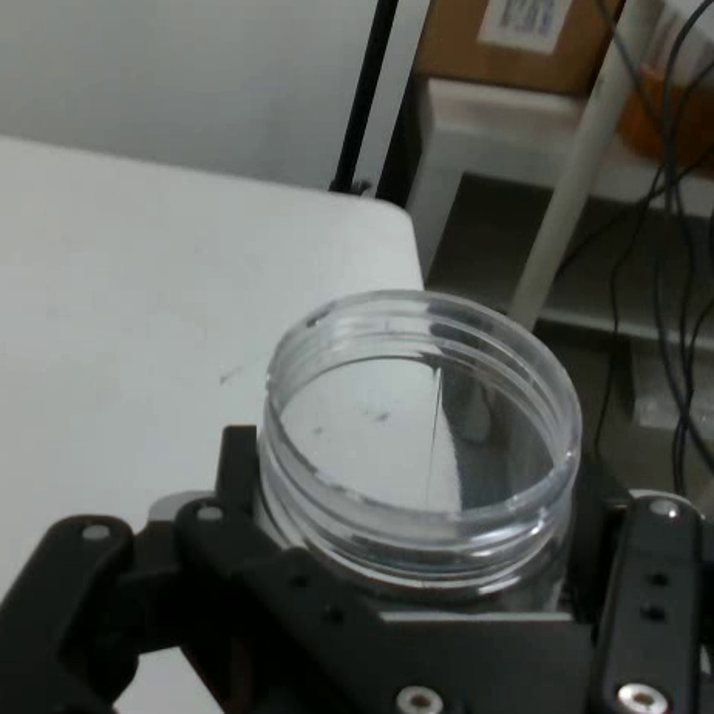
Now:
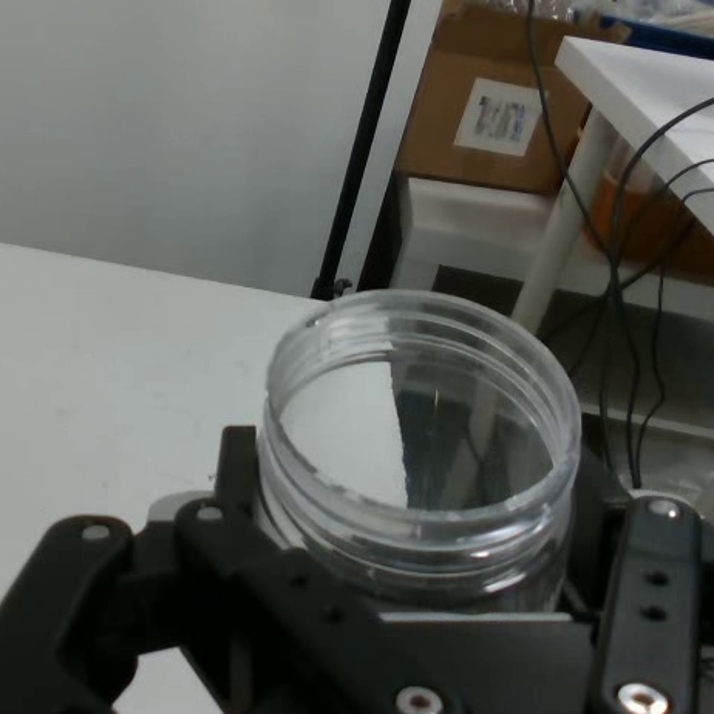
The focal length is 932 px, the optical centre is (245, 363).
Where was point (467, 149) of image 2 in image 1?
[492, 45]
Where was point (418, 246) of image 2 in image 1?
[439, 153]
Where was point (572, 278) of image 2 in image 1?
[607, 185]
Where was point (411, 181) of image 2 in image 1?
[432, 82]
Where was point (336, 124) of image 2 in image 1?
[350, 15]
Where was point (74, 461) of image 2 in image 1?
[67, 362]
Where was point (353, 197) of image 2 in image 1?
[372, 84]
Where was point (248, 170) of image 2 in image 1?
[254, 70]
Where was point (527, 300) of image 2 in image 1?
[559, 206]
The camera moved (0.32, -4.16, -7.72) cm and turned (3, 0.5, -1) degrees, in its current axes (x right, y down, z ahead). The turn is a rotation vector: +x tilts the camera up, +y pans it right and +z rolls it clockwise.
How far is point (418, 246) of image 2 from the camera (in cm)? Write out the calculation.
Match in image 1: (439, 153)
Lens distortion: small
Without the rotation = (439, 153) rotated by (-3, -0.5, 1) degrees = (432, 207)
Shift in y = 207 − 246 = -39 px
Pixels from centre = 207 − 363 = -156 px
Depth = (focal length × move down − pixels from centre × move ahead) / shift = (932 × (-4.16) − (-156) × (-7.72)) / (-39) = (-3877.12 − 1204.32) / (-39) = -5081.44 / (-39) = 130.3 cm
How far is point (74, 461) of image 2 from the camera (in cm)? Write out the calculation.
Match in image 1: (67, 362)
Lens distortion: small
Without the rotation = (67, 362) rotated by (-3, -0.5, 1) degrees = (58, 408)
Shift in y = 408 − 461 = -53 px
Pixels from centre = 408 − 363 = 45 px
Depth = (focal length × move down − pixels from centre × move ahead) / shift = (932 × (-4.16) − 45 × (-7.72)) / (-53) = (-3877.12 − (-347.4)) / (-53) = -3529.72 / (-53) = 66.6 cm
